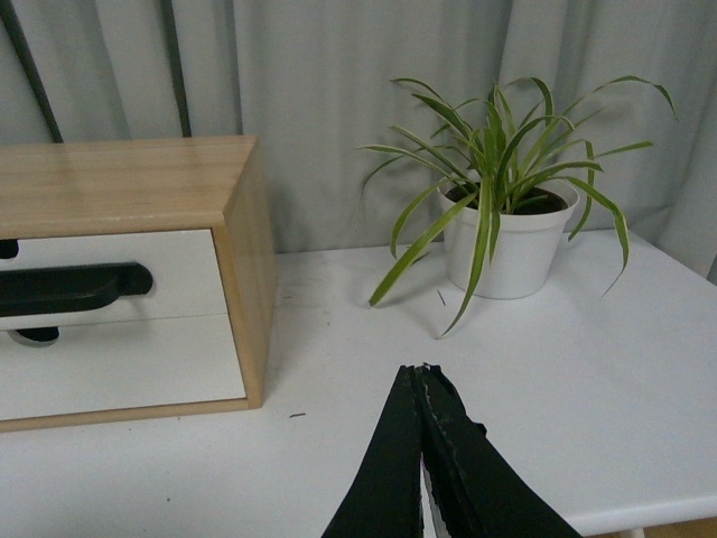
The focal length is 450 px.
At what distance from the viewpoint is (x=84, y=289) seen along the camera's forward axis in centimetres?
32.8

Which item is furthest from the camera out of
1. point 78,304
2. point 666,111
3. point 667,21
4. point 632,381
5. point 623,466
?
point 666,111

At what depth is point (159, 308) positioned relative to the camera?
0.372 meters

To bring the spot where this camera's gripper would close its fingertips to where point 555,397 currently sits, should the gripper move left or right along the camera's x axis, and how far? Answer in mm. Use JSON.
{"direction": "right", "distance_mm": 196}

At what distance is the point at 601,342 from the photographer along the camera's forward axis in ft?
1.757

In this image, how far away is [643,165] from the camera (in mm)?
695

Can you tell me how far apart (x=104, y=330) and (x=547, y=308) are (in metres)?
0.518

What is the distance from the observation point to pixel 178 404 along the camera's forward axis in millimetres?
437

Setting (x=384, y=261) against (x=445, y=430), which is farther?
(x=384, y=261)

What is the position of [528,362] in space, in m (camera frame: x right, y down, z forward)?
(0.192, 0.100, 0.507)

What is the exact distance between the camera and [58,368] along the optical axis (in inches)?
15.71

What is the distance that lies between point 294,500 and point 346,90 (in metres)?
0.491

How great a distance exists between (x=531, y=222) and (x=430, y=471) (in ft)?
1.658

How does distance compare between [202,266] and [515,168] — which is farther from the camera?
[515,168]

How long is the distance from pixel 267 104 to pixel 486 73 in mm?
303

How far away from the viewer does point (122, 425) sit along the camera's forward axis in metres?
0.436

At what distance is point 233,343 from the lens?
1.312ft

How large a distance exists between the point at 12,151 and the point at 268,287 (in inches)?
13.11

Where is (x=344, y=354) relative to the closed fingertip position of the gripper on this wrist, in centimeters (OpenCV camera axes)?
(-2.5, 7.2, 42.4)

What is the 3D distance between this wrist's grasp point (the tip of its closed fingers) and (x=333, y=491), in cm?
31.9

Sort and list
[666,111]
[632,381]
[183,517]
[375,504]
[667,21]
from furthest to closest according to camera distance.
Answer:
1. [666,111]
2. [667,21]
3. [632,381]
4. [183,517]
5. [375,504]

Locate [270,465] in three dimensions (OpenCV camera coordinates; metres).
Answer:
(-0.079, 0.170, 0.396)

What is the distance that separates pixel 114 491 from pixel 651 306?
655 millimetres

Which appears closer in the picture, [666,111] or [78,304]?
[78,304]

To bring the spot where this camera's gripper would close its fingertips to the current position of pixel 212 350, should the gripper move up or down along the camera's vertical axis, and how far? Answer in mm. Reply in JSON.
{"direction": "down", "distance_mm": 46}

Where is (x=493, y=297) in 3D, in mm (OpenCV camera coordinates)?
(185, 32, 616)

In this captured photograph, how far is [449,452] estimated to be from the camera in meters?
0.072
